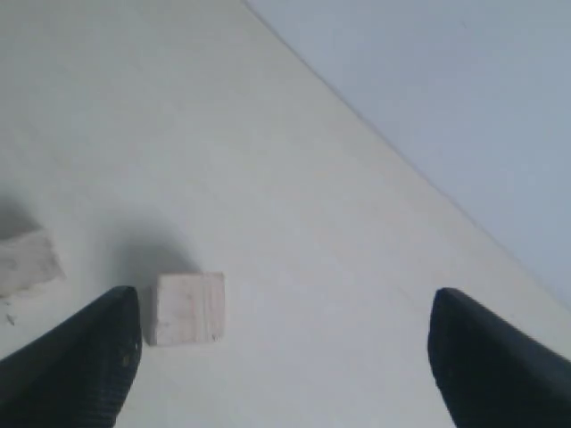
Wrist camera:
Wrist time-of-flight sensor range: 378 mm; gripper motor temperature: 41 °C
how much deeper in the frame is the spot at pixel [221, 34] than the spot located at [27, 260]
In centimetres, please. Tell me briefly.
Answer: 17.3cm, approximately.
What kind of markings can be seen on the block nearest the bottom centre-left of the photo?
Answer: Faint wood-like speckles
Which one is farther, camera-wise: the spot at pixel [202, 361] or the spot at pixel [547, 296]? Answer in a sentence.
Answer: That's the spot at pixel [547, 296].
At what distance from the camera does the spot at pixel [470, 340] appear? In centimetres, please. Answer in a sentence.
Answer: It's about 9.8cm away.
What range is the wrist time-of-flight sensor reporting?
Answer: 378 mm
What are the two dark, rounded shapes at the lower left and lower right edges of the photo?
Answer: They are the fingers of the gripper.
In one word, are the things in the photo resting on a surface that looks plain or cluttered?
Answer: Plain
